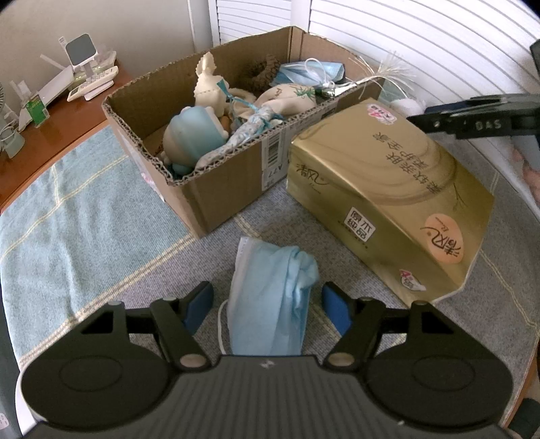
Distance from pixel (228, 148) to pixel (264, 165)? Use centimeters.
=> 3.0 cm or so.
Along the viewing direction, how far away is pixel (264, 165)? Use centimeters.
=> About 16.3 cm from the camera.
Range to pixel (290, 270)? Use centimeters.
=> Close to 13.3 cm.
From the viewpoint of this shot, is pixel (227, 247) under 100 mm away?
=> No
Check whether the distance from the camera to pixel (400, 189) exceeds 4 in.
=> Yes
